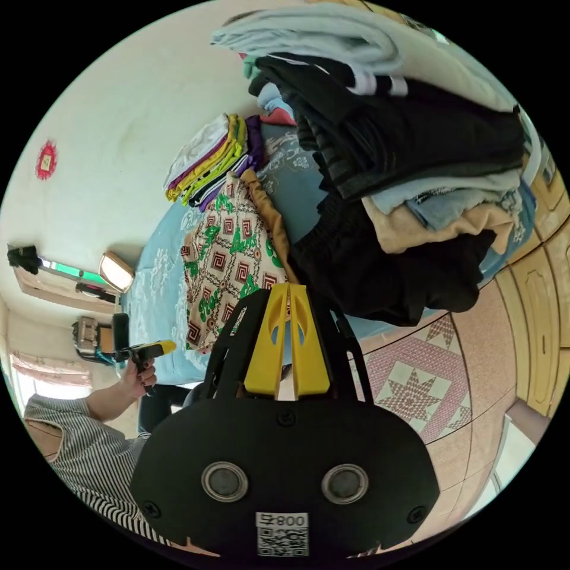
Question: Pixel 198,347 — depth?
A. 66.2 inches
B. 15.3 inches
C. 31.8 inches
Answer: B. 15.3 inches

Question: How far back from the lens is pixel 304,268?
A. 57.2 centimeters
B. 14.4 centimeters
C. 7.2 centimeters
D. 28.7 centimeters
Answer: D. 28.7 centimeters

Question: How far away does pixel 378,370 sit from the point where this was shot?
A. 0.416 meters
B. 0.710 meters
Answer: B. 0.710 meters

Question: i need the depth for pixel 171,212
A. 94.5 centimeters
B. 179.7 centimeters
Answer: A. 94.5 centimeters

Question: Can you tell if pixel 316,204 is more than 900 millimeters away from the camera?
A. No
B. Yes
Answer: A. No

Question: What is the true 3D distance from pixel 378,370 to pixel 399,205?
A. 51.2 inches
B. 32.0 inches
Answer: B. 32.0 inches

